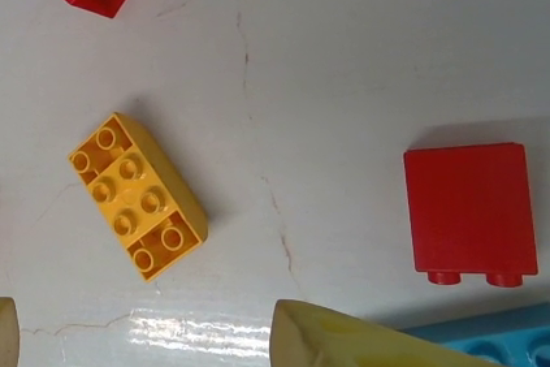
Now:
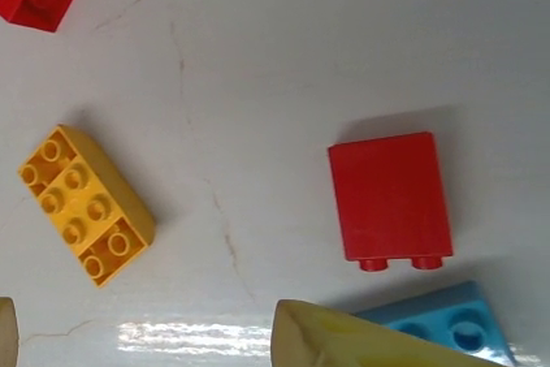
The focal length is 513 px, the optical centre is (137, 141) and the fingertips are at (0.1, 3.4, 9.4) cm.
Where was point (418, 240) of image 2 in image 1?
[496, 255]
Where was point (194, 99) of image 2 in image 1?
[258, 94]
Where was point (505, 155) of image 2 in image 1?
out of view
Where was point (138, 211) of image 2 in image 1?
[191, 206]
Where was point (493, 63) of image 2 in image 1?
out of view
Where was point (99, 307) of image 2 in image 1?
[142, 301]
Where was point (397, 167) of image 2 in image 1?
[481, 177]
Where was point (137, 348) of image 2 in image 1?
[179, 345]
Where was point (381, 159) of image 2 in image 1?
[464, 168]
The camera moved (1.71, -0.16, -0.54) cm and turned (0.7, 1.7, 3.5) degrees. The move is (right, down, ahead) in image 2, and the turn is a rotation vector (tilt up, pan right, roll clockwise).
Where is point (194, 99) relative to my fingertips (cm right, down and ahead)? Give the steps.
Same point in image 1: (258, 94)
Lens distortion: small
Without the rotation = (258, 94) rotated by (-0.7, -1.7, -3.5) degrees = (239, 94)
Parallax in x = 239 − 194 = 45 px
Pixels from centre = 239 − 137 = 102 px
Depth = (focal length × move right − pixels from centre × move ahead) / parallax = (513 × 1.71 − 102 × (-0.54)) / 45 = (877.23 − (-55.08)) / 45 = 932.31 / 45 = 20.7 cm
Right of the camera = (x − centre x) × depth / focal length = (194 − 137) × 20.7 / 513 = 2.3 cm
Down from the camera = (y − centre y) × depth / focal length = (99 − 141) × 20.7 / 513 = -1.7 cm
From the fingertips = (right, down, depth) − fingertips = (2.3, -1.7, 20.7) − (0.1, 3.4, 9.4) = (2.2, -5.1, 11.3) cm
Would the fingertips close on that exact spot? no
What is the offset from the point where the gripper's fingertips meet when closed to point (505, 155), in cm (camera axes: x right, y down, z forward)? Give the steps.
Same point in image 1: out of view, so can't triangulate
Depth ≈ 15.8 cm
Right of the camera ≈ 11.5 cm
Down from the camera ≈ 0.4 cm
From the fingertips = (right, down, depth) − fingertips = (11.5, 0.4, 15.8) − (0.1, 3.4, 9.4) = (11.4, -3.0, 6.4) cm
Would the fingertips close on that exact spot? no
